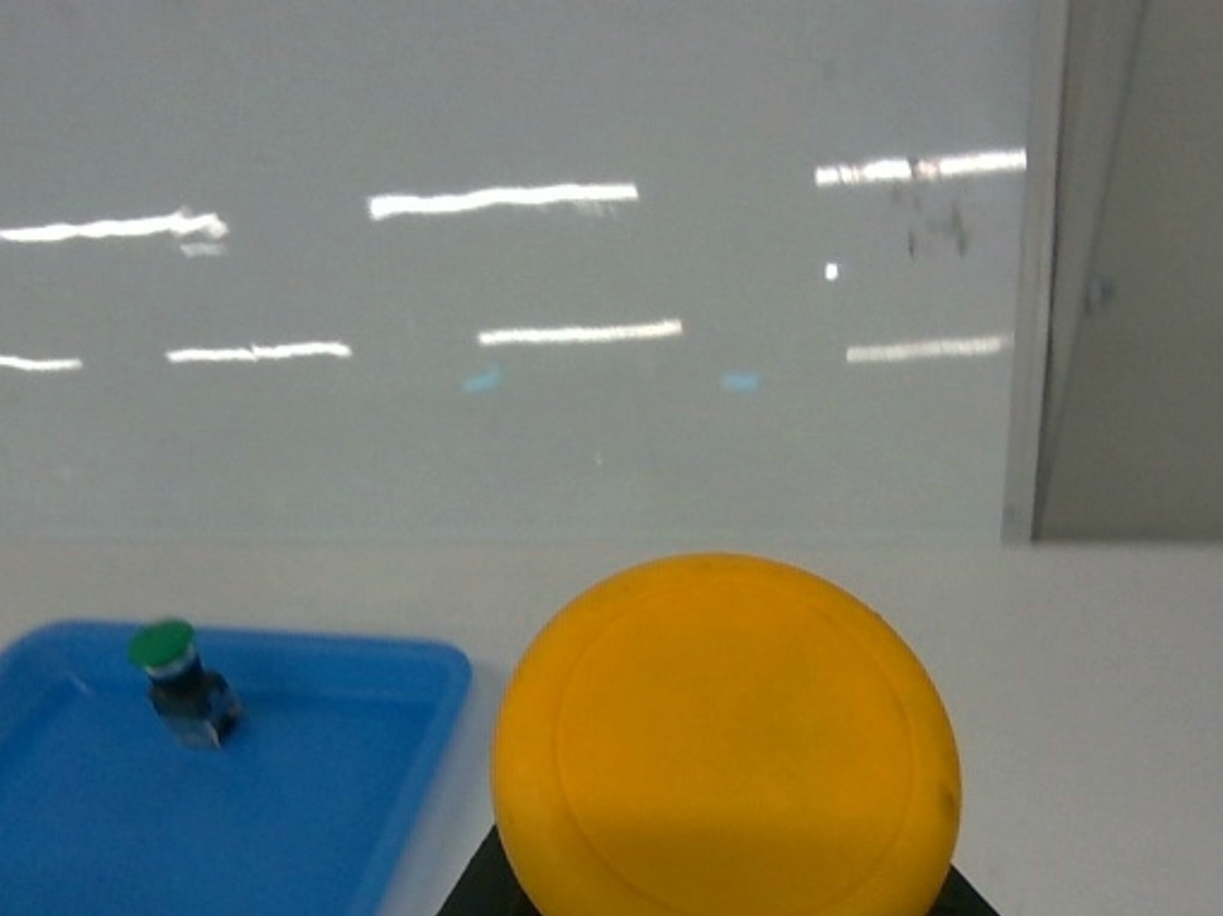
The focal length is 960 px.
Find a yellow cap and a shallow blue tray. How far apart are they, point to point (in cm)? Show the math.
Yellow cap: at (730, 790), depth ≈ 7.1 cm
Shallow blue tray: at (32, 814), depth ≈ 54.9 cm
Offset in the image plane ≈ 35.9 cm
Depth offset = 54.9 − 7.1 = 47.8 cm
Distance = √(offset in the image plane² + depth offset²) = √(35.9² + 47.8²) = 59.8 cm
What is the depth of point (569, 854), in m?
0.069
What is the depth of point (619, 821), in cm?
6.9
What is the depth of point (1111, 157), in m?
0.554
